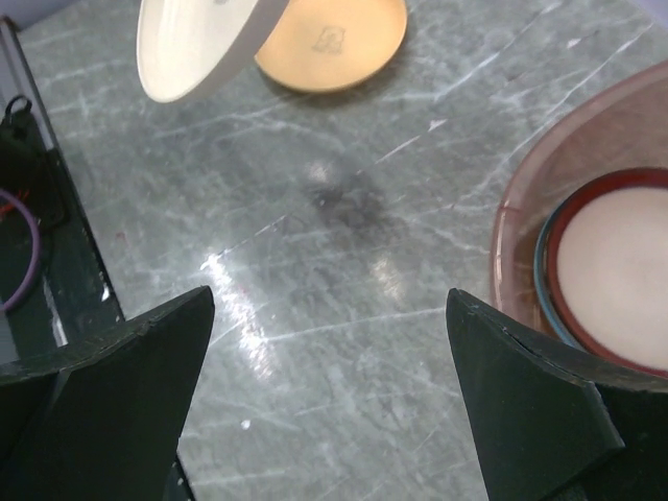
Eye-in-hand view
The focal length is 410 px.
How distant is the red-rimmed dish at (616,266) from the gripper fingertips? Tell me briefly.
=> Estimated at 0.334m.
